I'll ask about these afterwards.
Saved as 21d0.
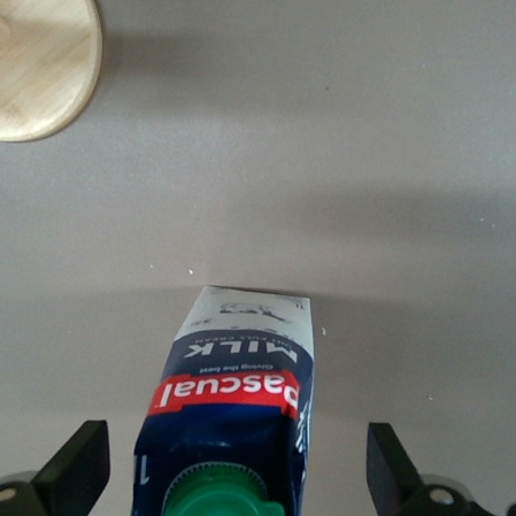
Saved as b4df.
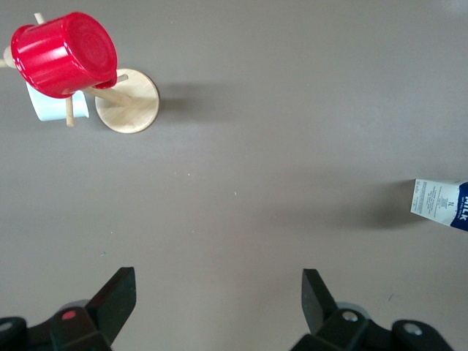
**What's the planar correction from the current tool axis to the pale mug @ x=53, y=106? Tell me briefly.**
25.1 cm to the left and 14.4 cm up, roughly.

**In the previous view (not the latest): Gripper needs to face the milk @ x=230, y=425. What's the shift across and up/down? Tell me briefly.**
Correction is 0.0 cm to the left and 2.0 cm up.

